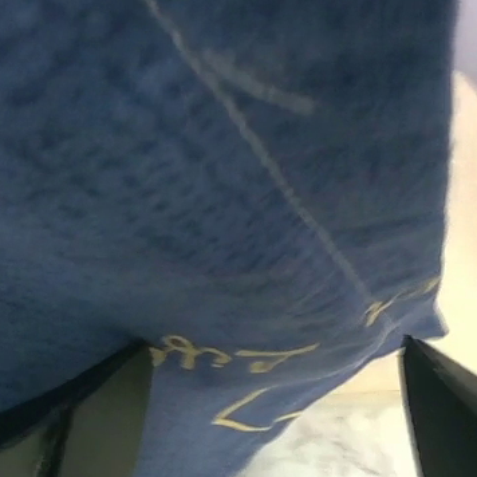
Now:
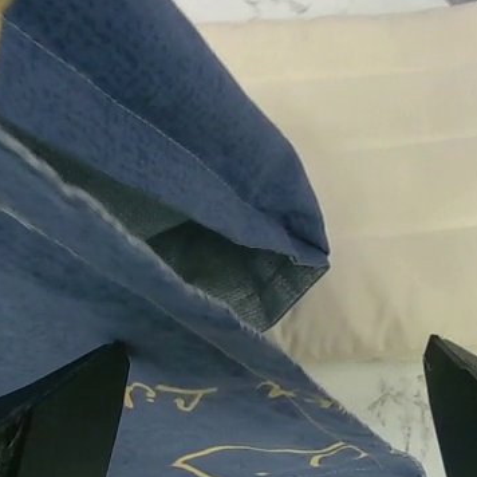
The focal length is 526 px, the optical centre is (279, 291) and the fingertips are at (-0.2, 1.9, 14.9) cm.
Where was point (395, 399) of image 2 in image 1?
[315, 441]
